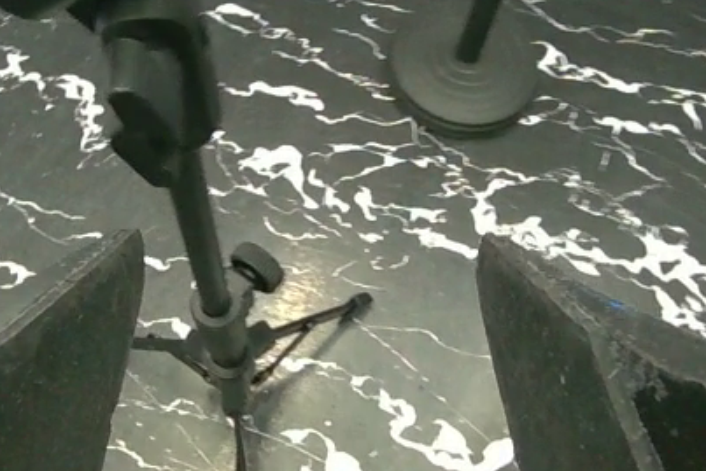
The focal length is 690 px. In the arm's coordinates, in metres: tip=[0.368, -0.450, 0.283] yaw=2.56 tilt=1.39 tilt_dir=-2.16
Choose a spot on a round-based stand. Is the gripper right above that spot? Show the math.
Round-based stand: at (461, 98)
Where the gripper would land: (292, 432)
Offset right in the image ≈ 0.110 m
Offset up in the image ≈ 0.210 m
Image right, in the arm's axes = (cos(yaw), sin(yaw)) = (cos(2.56), sin(2.56)) = (-0.836, 0.549)
Image up, in the arm's axes = (-sin(yaw), cos(yaw)) = (-0.549, -0.836)
Move = offset right × image right + offset up × image up = 0.110 × (-0.836, 0.549) + 0.210 × (-0.549, -0.836) = (-0.207, -0.115) m
New position = tip + move = (0.368, -0.450) + (-0.207, -0.115) = (0.161, -0.565) m
Distance to move = √((-0.207)² + (-0.115)²) = 0.237 m
Lined up (within 0.02 m)? 0.237 ≥ 0.02, so no
